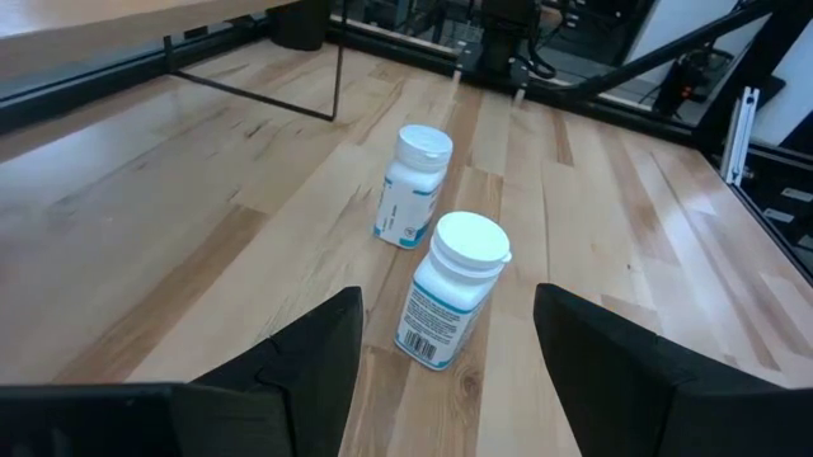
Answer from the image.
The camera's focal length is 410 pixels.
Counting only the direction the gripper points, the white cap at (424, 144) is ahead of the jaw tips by nineteen centimetres.
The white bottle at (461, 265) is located nine centimetres from the end effector's fingertips.
